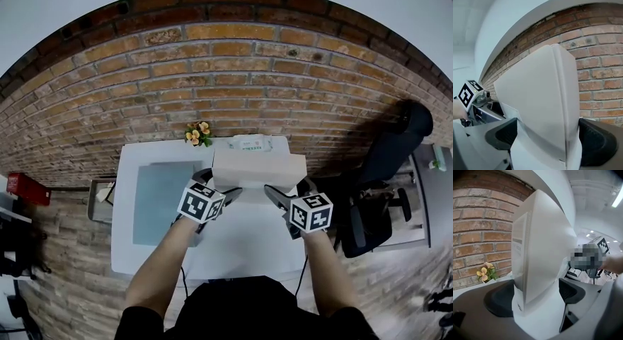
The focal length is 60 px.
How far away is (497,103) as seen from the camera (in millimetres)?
225

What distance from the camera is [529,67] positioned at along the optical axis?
0.058 meters

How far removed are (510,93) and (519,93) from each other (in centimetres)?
2.5

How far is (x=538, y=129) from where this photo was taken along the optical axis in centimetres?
6.5

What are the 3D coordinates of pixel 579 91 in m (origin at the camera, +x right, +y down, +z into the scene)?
(0.230, 0.034, 0.300)

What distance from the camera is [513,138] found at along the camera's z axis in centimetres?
6.6

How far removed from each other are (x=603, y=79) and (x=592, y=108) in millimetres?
173

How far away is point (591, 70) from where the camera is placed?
244 millimetres

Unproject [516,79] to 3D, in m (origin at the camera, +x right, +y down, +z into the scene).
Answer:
(-0.025, -0.006, 0.074)

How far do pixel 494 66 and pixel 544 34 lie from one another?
89.6 cm

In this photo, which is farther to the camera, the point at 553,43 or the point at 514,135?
the point at 553,43

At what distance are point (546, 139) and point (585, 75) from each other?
1.102ft

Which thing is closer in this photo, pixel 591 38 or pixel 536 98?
pixel 536 98

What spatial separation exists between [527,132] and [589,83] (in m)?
0.345

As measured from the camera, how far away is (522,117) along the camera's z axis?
0.268 ft

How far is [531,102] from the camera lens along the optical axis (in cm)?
6.3

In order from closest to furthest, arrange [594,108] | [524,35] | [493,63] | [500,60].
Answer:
1. [594,108]
2. [524,35]
3. [500,60]
4. [493,63]

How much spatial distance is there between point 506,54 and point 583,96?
787mm

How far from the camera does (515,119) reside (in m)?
0.080

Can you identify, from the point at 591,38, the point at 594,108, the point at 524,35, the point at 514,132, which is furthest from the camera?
the point at 524,35

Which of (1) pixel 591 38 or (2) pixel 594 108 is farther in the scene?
(2) pixel 594 108

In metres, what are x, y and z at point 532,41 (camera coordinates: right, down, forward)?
(-0.048, -0.318, 0.419)

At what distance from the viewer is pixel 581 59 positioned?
0.875ft
